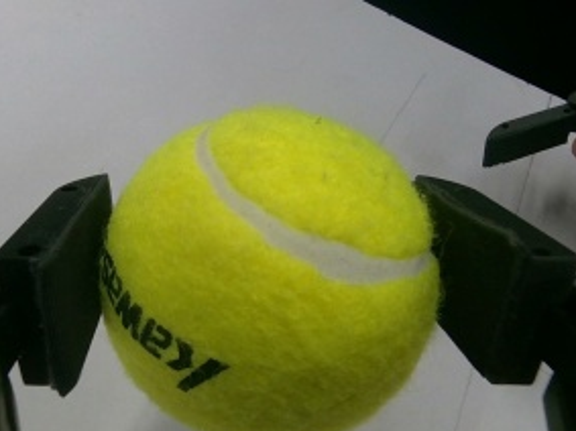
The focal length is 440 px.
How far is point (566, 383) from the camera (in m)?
0.072
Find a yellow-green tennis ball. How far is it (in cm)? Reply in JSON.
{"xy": [269, 269], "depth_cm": 6.9}
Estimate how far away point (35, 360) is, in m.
0.080
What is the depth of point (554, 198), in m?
0.287
